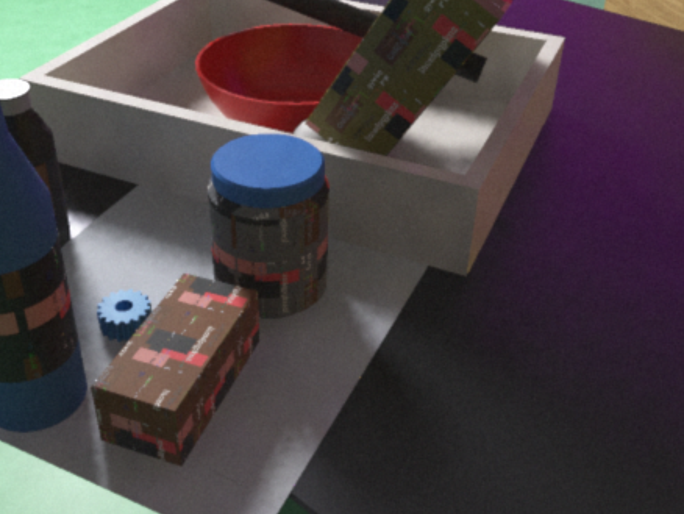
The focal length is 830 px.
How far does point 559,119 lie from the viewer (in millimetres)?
817

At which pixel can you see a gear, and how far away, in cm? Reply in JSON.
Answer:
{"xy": [122, 314], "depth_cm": 54.3}

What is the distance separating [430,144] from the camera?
0.764 metres

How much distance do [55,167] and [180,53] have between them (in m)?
0.331

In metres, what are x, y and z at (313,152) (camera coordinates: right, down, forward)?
(-0.019, -0.069, 0.542)

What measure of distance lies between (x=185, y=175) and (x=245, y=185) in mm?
181

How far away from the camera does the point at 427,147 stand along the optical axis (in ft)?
2.491

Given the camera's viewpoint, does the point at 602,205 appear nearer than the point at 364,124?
No

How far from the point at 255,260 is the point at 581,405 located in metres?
0.219

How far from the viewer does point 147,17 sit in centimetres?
81.2

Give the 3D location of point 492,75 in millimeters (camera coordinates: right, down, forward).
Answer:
(150, -181, 827)

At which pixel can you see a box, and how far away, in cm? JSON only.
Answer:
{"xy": [177, 369], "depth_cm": 46.7}

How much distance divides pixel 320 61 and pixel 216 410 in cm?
42.9

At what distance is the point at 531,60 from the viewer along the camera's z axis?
0.802 meters

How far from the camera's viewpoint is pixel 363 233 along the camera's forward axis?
2.072ft

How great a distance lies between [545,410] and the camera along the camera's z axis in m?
0.513

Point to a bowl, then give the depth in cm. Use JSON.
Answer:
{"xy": [274, 72], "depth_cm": 81.6}

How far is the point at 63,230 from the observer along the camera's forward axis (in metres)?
0.622
